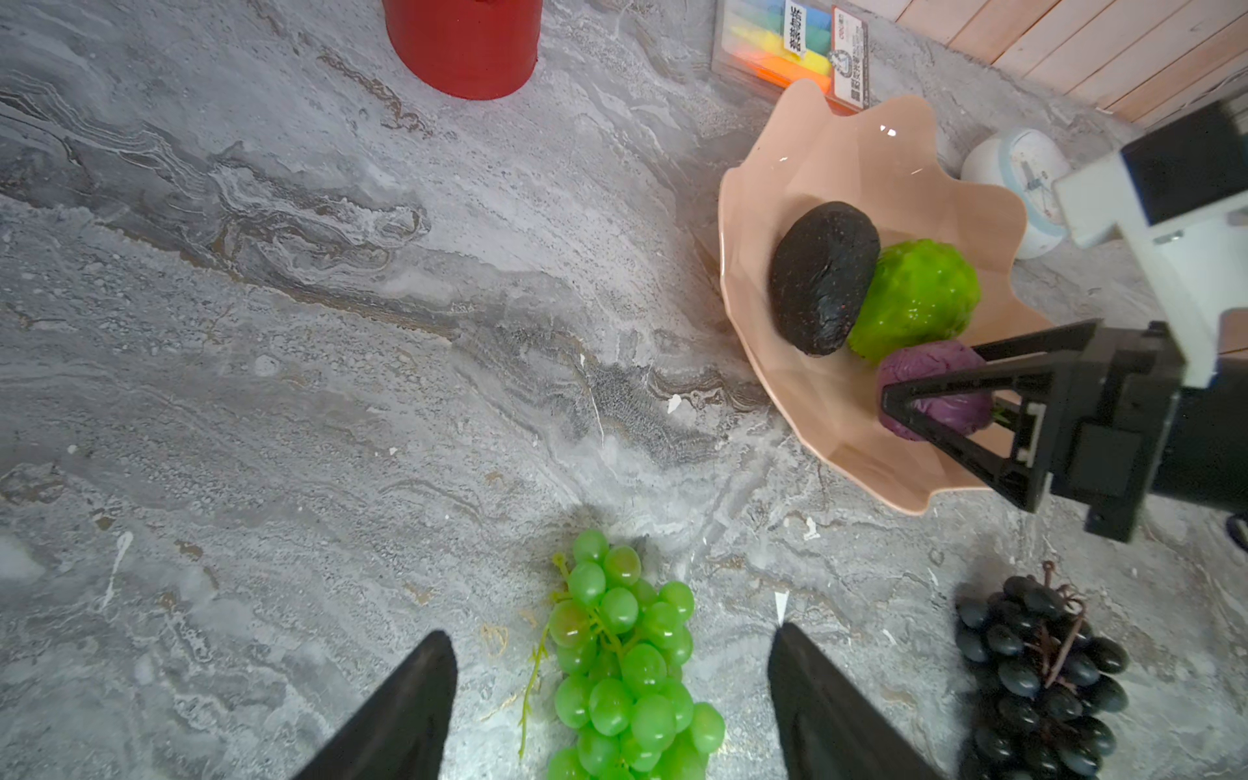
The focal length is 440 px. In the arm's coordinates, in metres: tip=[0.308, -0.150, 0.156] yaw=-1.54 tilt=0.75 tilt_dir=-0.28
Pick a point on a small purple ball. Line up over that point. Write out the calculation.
Small purple ball: pixel (961, 413)
Where the gripper would land: (530, 575)
Error right in the image: about 0.211 m
Error up in the image: about 0.077 m
Image right, in the arm's axes = (cos(yaw), sin(yaw)) = (cos(-1.54), sin(-1.54)) = (0.031, -1.000)
Image up, in the arm's axes = (-sin(yaw), cos(yaw)) = (1.000, 0.031)
Move = error right * image right + error up * image up = 0.211 * (0.031, -1.000) + 0.077 * (1.000, 0.031) = (0.084, -0.209) m
New position = tip + move = (0.308, -0.150) + (0.084, -0.209) = (0.392, -0.359) m
Distance to move = sqrt(0.084^2 + (-0.209)^2) = 0.225 m
Lined up already (within 0.02 m)? 0.225 >= 0.02, so no
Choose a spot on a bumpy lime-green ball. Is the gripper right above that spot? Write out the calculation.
Bumpy lime-green ball: pixel (914, 297)
Where the gripper would land: (530, 575)
Error right in the image: about 0.214 m
Error up in the image: about 0.145 m
Image right, in the arm's axes = (cos(yaw), sin(yaw)) = (cos(-1.54), sin(-1.54)) = (0.031, -1.000)
Image up, in the arm's axes = (-sin(yaw), cos(yaw)) = (1.000, 0.031)
Move = error right * image right + error up * image up = 0.214 * (0.031, -1.000) + 0.145 * (1.000, 0.031) = (0.152, -0.210) m
New position = tip + move = (0.308, -0.150) + (0.152, -0.210) = (0.460, -0.360) m
Distance to move = sqrt(0.152^2 + (-0.210)^2) = 0.259 m
Lined up (within 0.02 m)? 0.259 >= 0.02, so no
